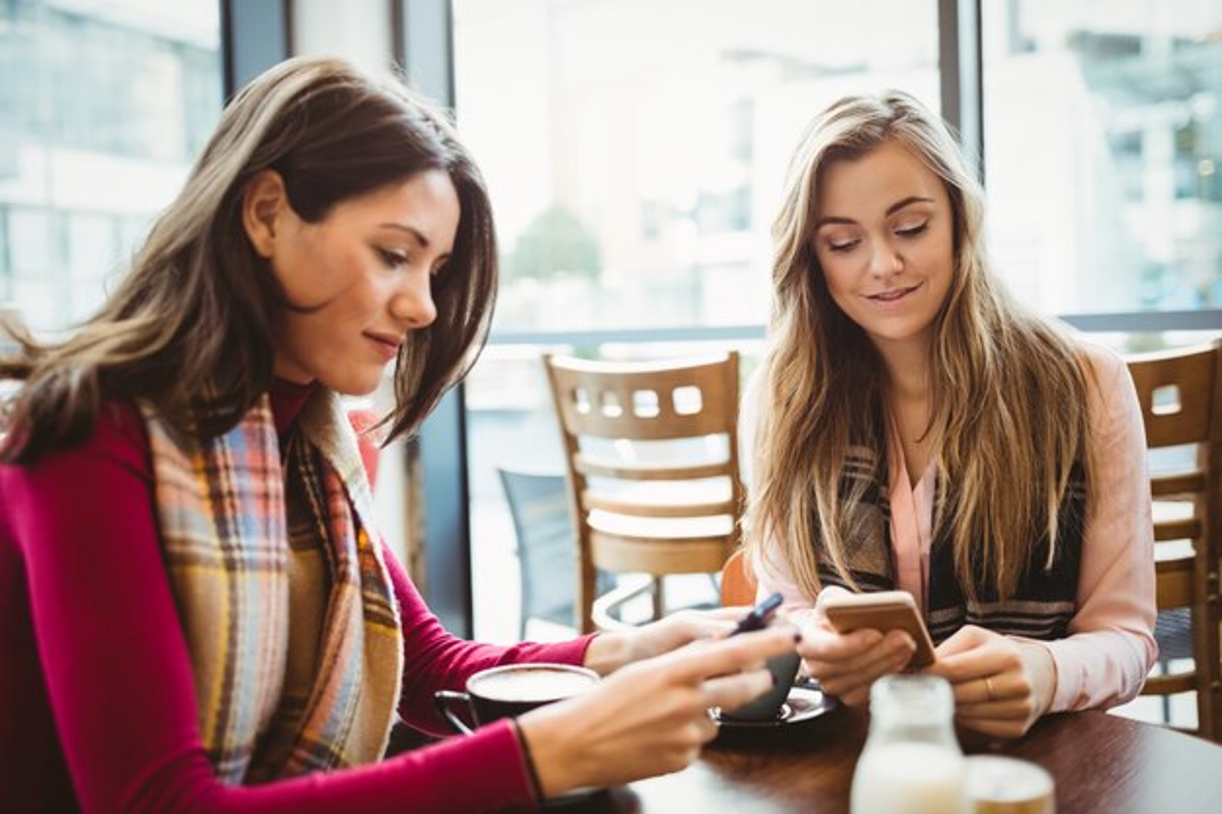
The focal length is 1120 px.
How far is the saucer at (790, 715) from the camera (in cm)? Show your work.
Edges: (723, 731), (822, 692)
Physical size ≈ 10.4 cm
Apparent size = √((822 - 723)² + (731 - 692)²) = 106 px
Depth = focal length · physical size / apparent size = 1120 · 10.4 / 106 = 109.9 cm
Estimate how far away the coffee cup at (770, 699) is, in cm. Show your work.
Edges: (794, 651), (733, 722)
Physical size ≈ 8.7 cm
Apparent size = √((794 - 733)² + (722 - 651)²) = 94 px
Depth = focal length · physical size / apparent size = 1120 · 8.7 / 94 = 103.7 cm
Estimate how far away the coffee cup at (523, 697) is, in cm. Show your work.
Edges: (445, 720), (593, 671)
Physical size ≈ 14.4 cm
Apparent size = √((593 - 445)² + (720 - 671)²) = 156 px
Depth = focal length · physical size / apparent size = 1120 · 14.4 / 156 = 103.4 cm
